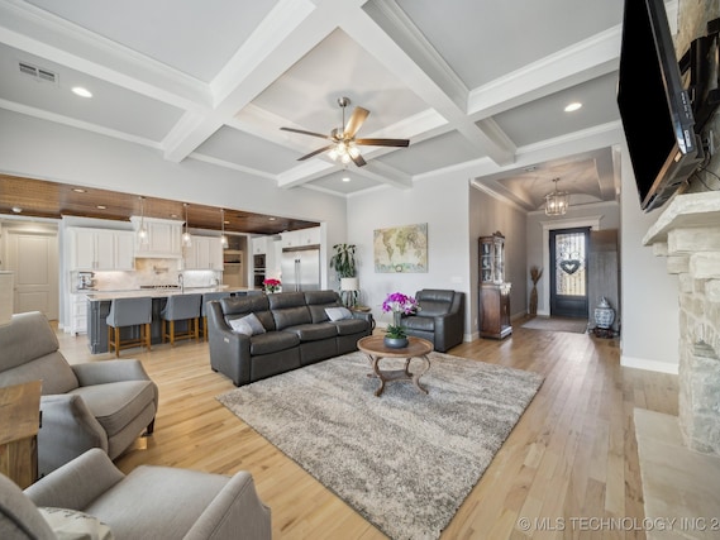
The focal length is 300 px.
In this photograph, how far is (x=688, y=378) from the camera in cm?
199

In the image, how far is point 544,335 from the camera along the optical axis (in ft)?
19.0

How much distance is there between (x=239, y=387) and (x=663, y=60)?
3.81 metres

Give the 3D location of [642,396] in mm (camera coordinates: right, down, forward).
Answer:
(2759, 1246, 3124)

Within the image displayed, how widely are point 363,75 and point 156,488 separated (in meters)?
3.31

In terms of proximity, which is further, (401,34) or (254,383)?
(254,383)

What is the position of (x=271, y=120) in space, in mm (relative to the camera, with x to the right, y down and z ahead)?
(-1096, -1821, 3587)

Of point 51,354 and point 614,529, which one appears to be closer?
point 614,529

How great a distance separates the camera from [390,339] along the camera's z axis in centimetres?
317

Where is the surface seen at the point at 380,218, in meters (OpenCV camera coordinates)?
(0.41, -1.13, 6.56)

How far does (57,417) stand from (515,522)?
2.48 metres

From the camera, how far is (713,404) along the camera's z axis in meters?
1.86

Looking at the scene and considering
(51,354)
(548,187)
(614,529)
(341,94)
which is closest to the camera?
(614,529)

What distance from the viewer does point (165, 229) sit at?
6.44 meters

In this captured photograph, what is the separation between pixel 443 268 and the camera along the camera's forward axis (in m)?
5.65

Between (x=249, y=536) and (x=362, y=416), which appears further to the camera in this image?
(x=362, y=416)

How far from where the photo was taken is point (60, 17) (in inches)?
80.1

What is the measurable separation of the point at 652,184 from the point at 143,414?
3.48 metres

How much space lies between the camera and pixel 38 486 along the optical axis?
0.95 meters

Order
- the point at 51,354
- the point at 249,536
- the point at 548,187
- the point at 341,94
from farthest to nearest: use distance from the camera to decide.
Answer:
1. the point at 548,187
2. the point at 341,94
3. the point at 51,354
4. the point at 249,536

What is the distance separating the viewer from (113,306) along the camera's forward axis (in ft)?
13.7

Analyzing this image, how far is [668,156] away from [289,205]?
538 cm

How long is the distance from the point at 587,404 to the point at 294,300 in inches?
142
